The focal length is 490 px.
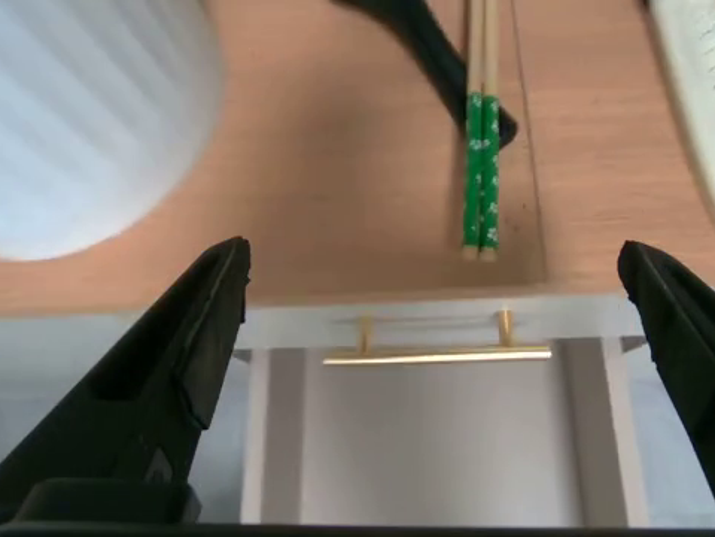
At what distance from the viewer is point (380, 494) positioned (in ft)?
1.862

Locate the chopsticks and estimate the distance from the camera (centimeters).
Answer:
[480, 164], 22.0 centimeters

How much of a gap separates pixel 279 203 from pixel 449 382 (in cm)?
42.1

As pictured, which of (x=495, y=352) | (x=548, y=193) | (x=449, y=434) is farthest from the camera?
(x=449, y=434)

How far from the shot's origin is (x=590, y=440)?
507mm

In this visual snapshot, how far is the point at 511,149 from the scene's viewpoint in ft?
0.767

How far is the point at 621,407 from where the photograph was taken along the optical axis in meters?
0.437

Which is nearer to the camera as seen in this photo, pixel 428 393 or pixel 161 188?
pixel 161 188

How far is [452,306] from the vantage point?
22.1 centimetres

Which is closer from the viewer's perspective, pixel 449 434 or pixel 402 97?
pixel 402 97

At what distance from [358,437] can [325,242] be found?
0.414 m

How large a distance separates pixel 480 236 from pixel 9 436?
1.177 m

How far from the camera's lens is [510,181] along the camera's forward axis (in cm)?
22.8

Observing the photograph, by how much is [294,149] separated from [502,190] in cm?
10.7

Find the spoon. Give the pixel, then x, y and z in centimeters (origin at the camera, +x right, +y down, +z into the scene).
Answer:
(431,57), at (3.8, -10.6, 24.2)

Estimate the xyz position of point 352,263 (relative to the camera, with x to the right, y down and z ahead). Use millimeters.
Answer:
(-2, -2, 228)

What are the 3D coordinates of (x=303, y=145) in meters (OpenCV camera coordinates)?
(-0.027, -0.063, 0.251)

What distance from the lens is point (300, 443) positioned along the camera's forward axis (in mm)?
557

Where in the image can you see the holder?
(60, 120)

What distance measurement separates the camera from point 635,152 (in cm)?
22.4
